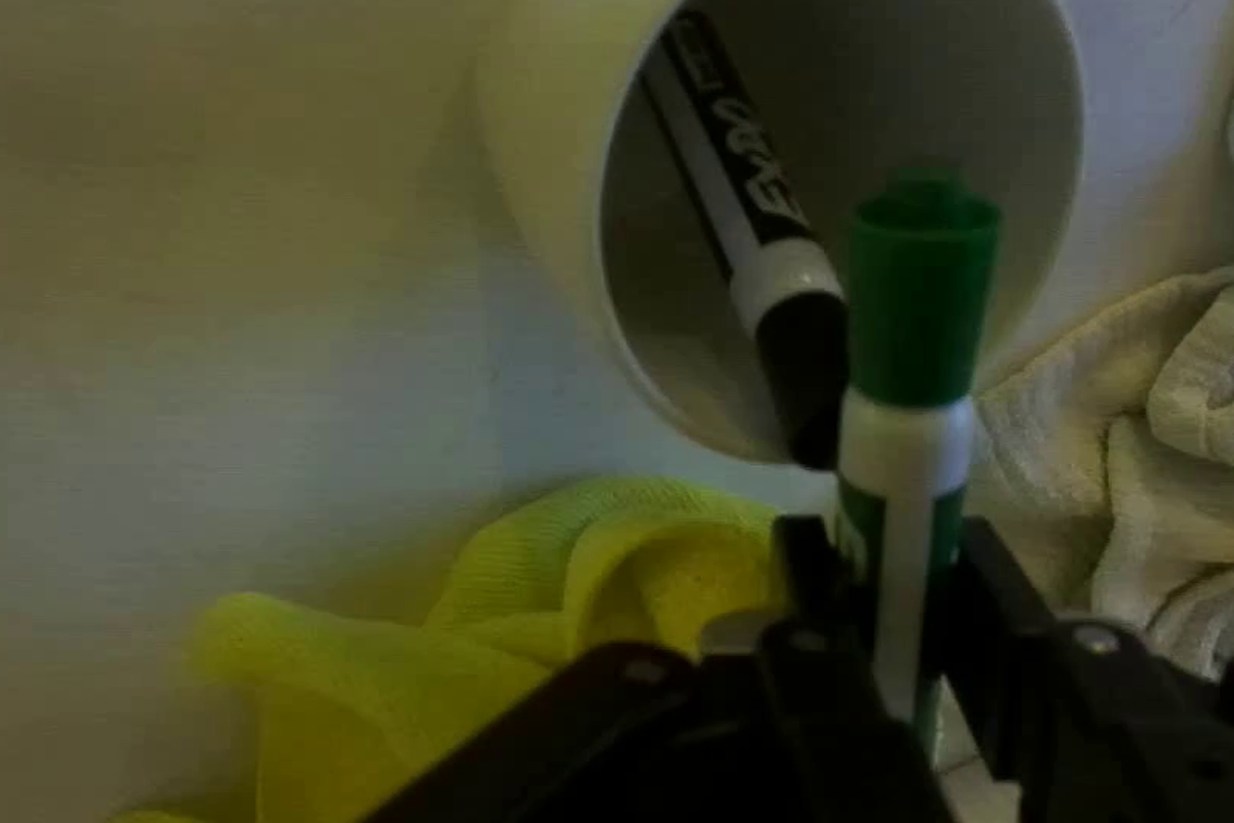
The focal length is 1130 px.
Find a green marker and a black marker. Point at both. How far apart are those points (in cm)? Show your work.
Green marker: pixel (927, 223), depth ≈ 12.8 cm
Black marker: pixel (775, 266), depth ≈ 17.4 cm
Gap in the image plane ≈ 1.3 cm
Depth gap = 17.4 - 12.8 = 4.6 cm
Distance = √(gap in the image plane² + depth gap²) = √(1.3² + 4.6²) = 4.8 cm
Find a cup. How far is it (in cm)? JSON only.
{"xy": [879, 3], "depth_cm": 19.4}
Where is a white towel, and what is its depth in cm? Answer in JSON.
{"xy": [1228, 429], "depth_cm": 33.2}
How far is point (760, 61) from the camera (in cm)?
23.8
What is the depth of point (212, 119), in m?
0.221
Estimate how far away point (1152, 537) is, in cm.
34.3
